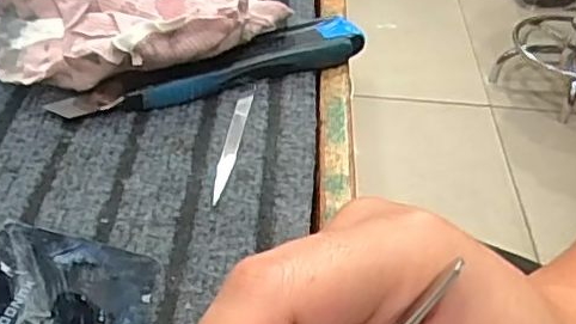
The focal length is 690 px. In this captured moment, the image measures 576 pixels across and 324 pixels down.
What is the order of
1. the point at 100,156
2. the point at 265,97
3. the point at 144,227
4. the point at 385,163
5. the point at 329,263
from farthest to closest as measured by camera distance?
1. the point at 385,163
2. the point at 265,97
3. the point at 100,156
4. the point at 144,227
5. the point at 329,263

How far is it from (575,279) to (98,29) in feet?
0.914

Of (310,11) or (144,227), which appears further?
(310,11)

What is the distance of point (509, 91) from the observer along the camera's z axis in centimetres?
186.7

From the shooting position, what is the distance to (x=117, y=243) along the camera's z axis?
0.296 metres

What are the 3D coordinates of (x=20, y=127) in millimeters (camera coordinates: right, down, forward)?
(-140, -18, 349)

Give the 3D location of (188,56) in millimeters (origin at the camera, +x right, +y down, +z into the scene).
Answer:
(-53, -55, 359)

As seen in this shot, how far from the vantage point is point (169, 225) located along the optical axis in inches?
12.10

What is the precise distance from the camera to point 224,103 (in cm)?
38.1

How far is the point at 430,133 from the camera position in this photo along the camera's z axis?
5.491ft

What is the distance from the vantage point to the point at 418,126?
5.572 ft

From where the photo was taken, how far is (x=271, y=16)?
40.3 centimetres

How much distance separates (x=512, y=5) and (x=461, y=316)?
7.317 ft

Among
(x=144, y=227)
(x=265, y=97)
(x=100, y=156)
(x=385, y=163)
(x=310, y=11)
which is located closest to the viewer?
(x=144, y=227)

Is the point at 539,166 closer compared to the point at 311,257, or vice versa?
the point at 311,257

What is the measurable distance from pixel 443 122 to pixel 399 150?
0.188 m

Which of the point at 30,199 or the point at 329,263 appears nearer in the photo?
the point at 329,263

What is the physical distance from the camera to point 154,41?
13.55 inches

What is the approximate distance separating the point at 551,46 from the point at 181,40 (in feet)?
5.570

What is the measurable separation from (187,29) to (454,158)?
1326 mm

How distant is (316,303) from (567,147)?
1.668 m

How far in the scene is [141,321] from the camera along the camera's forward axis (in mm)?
265

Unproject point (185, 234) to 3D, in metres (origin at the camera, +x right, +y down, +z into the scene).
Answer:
(-0.046, 0.032, 0.304)
